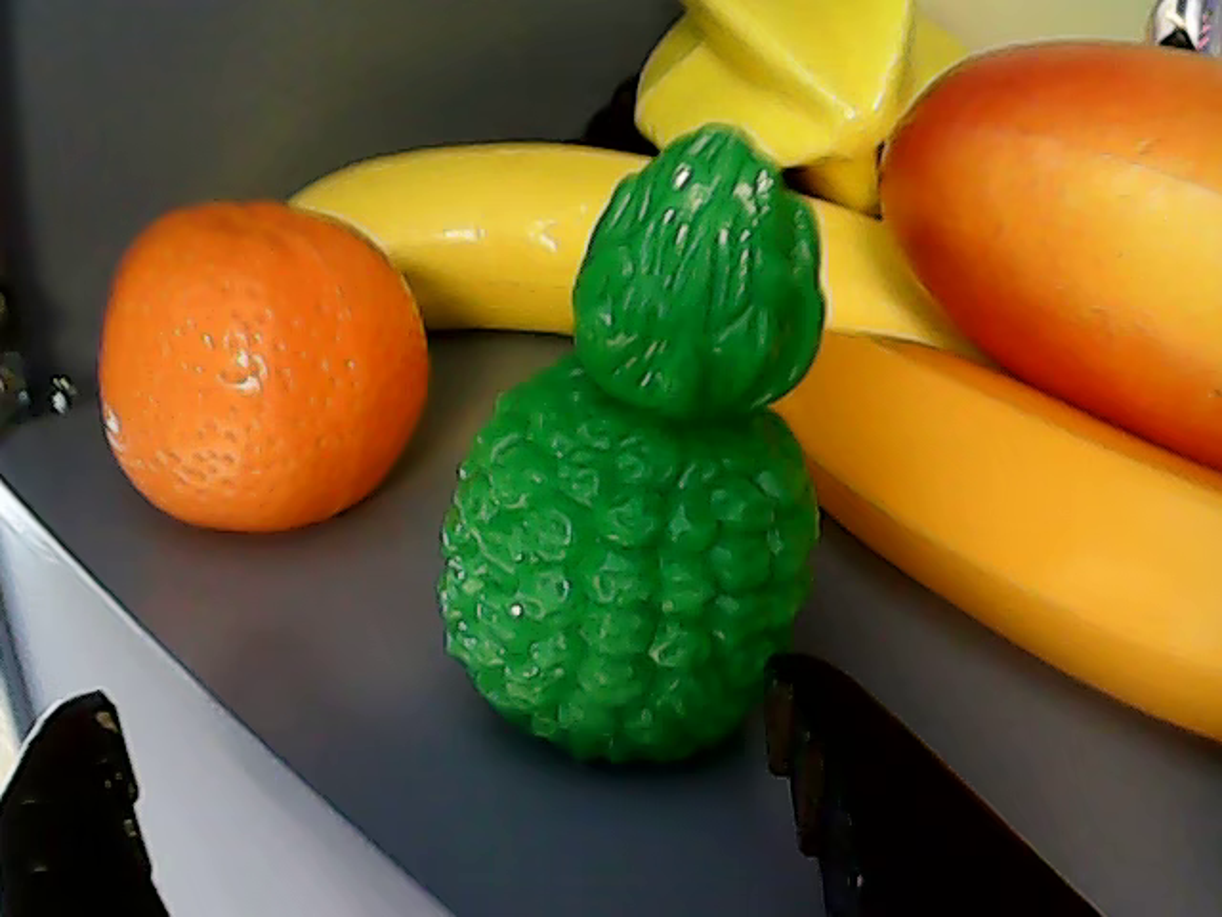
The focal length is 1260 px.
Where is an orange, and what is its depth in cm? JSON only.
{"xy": [264, 354], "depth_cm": 16.7}
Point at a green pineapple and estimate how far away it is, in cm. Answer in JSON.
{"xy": [631, 533], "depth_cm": 11.9}
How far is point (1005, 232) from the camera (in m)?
0.158
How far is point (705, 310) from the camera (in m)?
0.115
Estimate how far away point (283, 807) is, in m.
0.144
